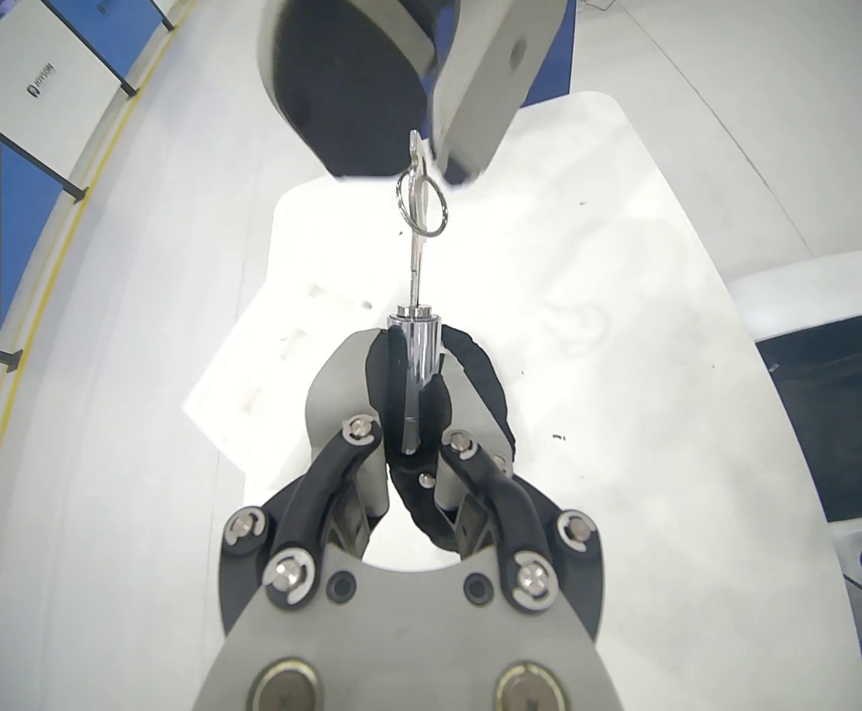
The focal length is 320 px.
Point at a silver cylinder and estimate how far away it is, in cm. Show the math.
Location: (420, 326)
Edge pixels: (414, 308), (414, 452)
Size in the image = 452 - 308 = 144 px
True size: about 5.0 cm
Distance from the camera = focal length * true size / size in the image = 320 * 5.0 / 144 = 11.1 cm
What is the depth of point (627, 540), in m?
0.281
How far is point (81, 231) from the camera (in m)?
2.188
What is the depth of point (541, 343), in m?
0.369
